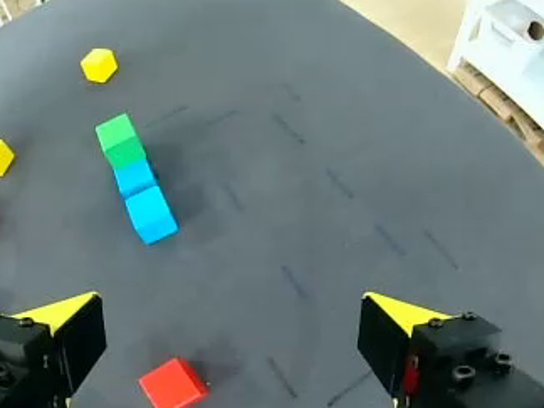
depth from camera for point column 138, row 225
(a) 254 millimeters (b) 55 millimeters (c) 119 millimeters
(a) 254 millimeters
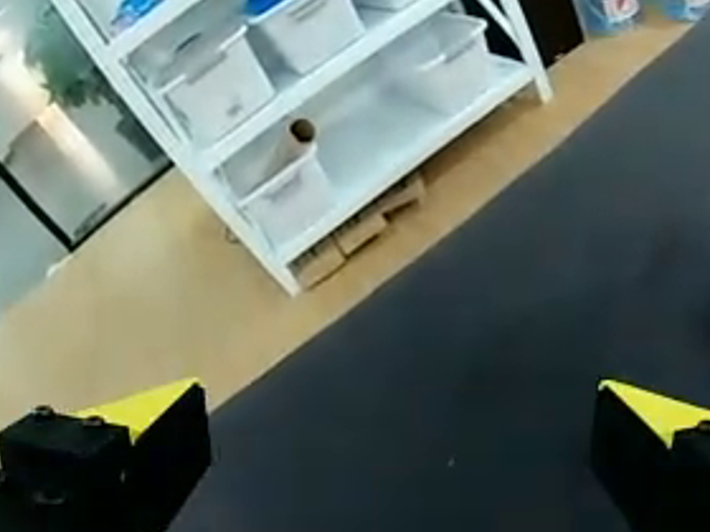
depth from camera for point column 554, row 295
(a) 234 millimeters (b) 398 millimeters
(b) 398 millimeters
